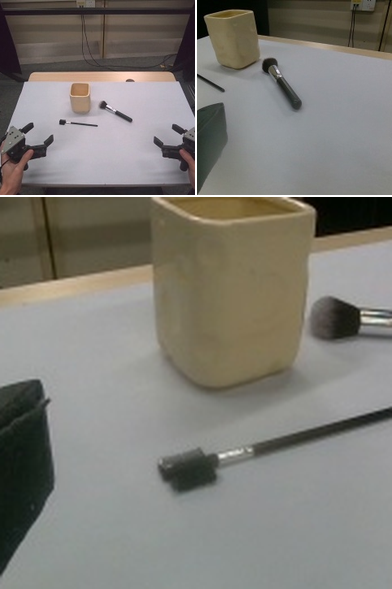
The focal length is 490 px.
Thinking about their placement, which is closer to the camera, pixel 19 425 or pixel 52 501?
pixel 19 425

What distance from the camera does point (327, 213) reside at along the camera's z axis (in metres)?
1.463

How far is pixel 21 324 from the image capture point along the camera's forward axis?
0.390 metres

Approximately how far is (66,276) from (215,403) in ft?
4.534

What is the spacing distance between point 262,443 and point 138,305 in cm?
20.0

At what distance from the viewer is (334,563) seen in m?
0.206

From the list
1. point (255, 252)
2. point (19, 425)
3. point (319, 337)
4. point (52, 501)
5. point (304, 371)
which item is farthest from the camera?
point (319, 337)

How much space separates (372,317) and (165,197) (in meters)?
0.181

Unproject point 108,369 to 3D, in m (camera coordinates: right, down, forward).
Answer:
(-0.058, -0.016, 0.337)

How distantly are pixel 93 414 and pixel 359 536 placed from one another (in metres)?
0.162

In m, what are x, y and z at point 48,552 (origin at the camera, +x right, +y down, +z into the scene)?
(-0.062, 0.067, 0.215)

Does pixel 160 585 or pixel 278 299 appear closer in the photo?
pixel 160 585

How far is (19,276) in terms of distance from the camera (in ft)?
4.838

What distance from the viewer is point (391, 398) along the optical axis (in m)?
0.306

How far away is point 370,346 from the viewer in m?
0.364

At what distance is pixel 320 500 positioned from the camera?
0.236 metres

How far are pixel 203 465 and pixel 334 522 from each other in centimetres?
7.0

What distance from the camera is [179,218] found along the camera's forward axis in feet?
0.857

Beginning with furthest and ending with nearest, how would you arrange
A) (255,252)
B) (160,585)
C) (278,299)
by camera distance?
(278,299), (255,252), (160,585)

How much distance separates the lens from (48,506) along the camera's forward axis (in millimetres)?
236

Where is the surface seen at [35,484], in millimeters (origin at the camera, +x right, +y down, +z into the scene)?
(-27, 15, 86)

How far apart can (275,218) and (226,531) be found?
0.164 m

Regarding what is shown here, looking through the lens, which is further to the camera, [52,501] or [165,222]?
[165,222]
